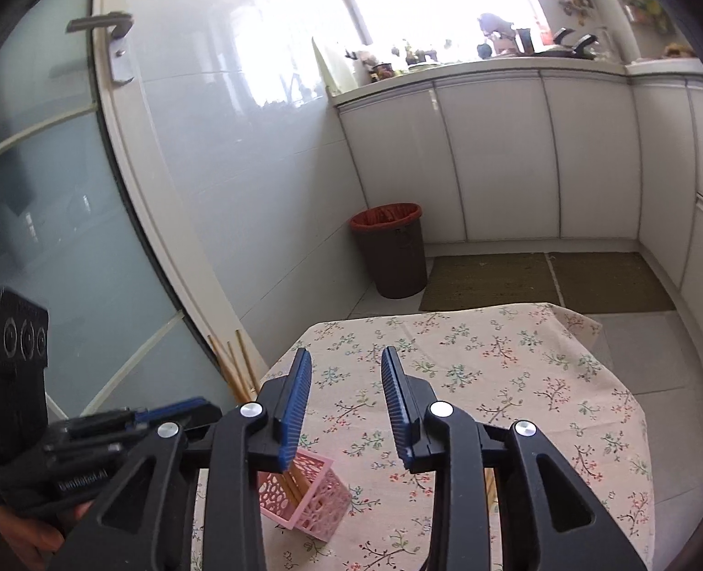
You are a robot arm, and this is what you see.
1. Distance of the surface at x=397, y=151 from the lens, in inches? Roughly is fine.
39 in
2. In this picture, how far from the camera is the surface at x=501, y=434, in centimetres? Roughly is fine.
7 cm
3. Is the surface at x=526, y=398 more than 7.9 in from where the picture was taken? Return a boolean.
True
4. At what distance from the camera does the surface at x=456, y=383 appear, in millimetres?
352 mm
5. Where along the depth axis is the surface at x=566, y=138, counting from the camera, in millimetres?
666 mm
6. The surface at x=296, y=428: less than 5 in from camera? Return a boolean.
True
